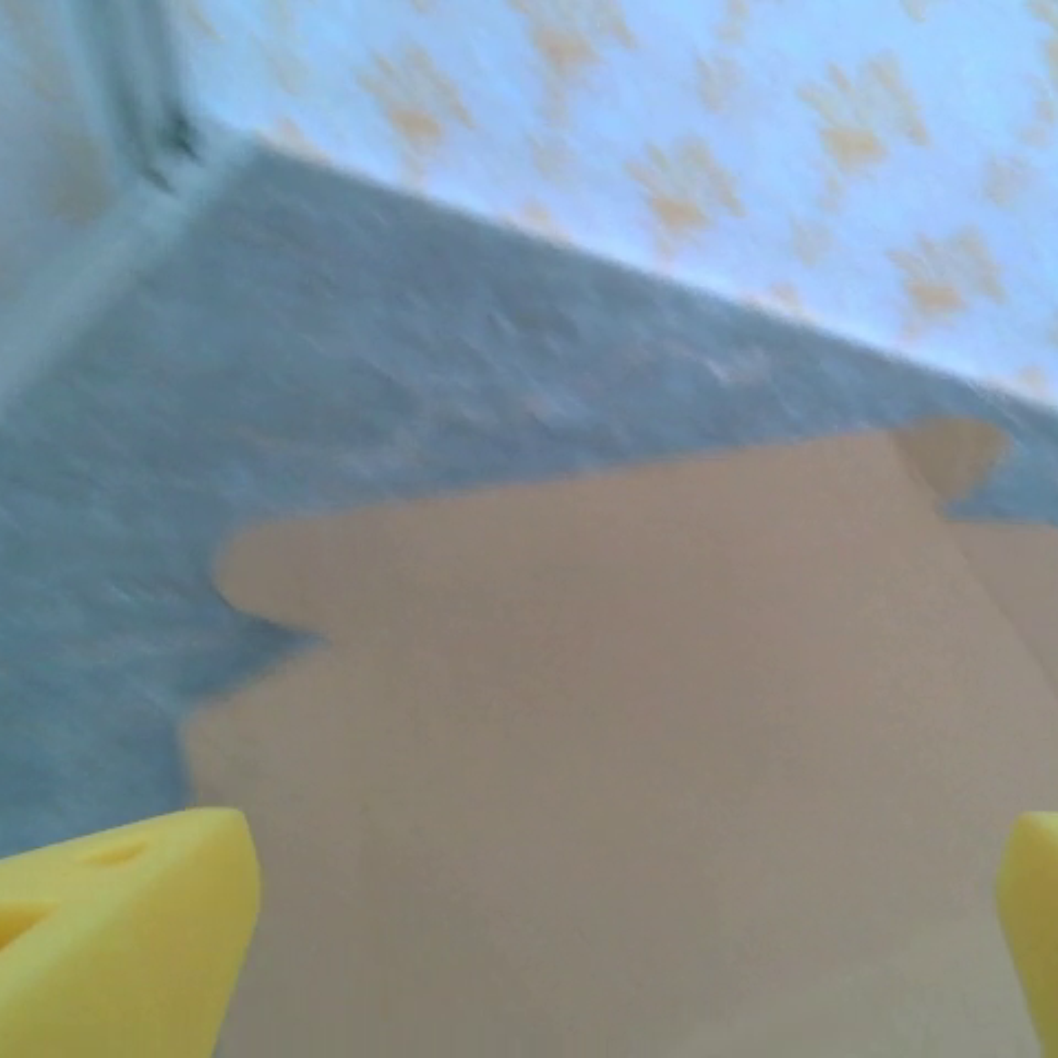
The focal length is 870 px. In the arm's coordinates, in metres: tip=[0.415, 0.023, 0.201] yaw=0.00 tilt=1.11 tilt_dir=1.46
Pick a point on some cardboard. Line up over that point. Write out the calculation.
Cardboard: at (653, 759)
Going straight down, the gripper lands at: (492, 1053)
Error right in the picture: about 0.048 m
Error up in the picture: about 0.090 m
Picture right, in the arm's axes = (cos(yaw), sin(yaw)) = (cos(0.00), sin(0.00)) = (1.000, 0.000)
Picture up, in the arm's axes = (-sin(yaw), cos(yaw)) = (0.000, 1.000)
Move = error right * picture right + error up * picture up = 0.048 * (1.000, 0.000) + 0.090 * (0.000, 1.000) = (0.048, 0.090) m
Target = tip + move = (0.415, 0.023) + (0.048, 0.090) = (0.463, 0.113) m
Distance to move = sqrt(0.048^2 + 0.090^2) = 0.102 m
Lined up already (within 0.02 m)? 0.102 >= 0.02, so no
